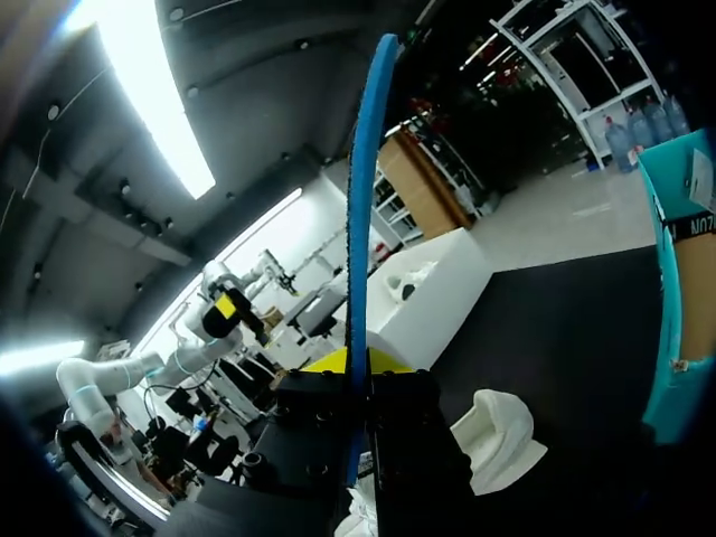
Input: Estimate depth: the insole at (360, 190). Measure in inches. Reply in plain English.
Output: Seen from the camera, the insole at (360, 190) lies at a depth of 2.9 in.
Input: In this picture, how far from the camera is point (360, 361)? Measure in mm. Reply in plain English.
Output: Point (360, 361) has a depth from the camera of 89 mm.
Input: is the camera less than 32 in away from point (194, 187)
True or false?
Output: False
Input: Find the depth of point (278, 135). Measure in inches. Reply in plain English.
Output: From where the picture was taken, point (278, 135) is about 144.7 in away.
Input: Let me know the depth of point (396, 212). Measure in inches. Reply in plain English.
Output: Point (396, 212) is at a depth of 195.6 in.
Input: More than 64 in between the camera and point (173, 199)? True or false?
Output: True
